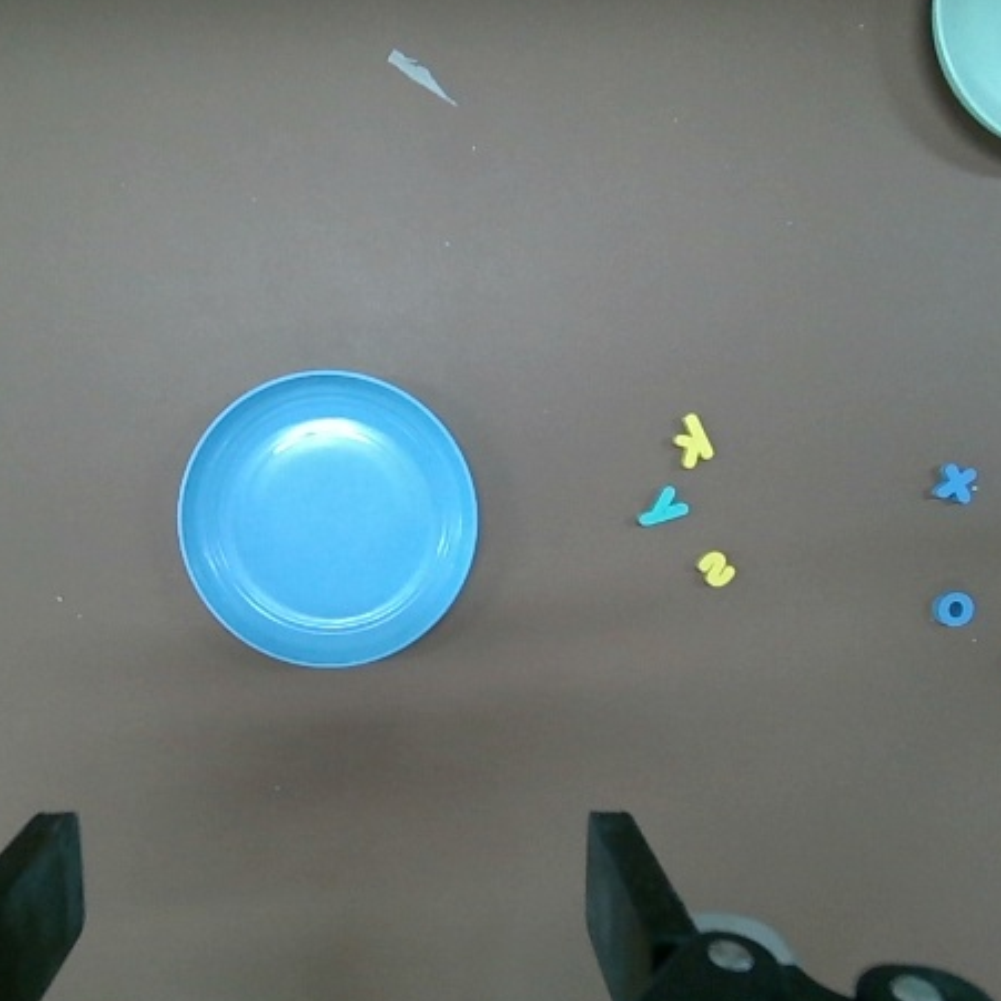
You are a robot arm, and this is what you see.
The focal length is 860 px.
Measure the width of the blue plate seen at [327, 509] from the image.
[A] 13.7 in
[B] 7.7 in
B
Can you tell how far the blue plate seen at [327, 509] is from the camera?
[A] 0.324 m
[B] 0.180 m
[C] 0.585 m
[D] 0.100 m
C
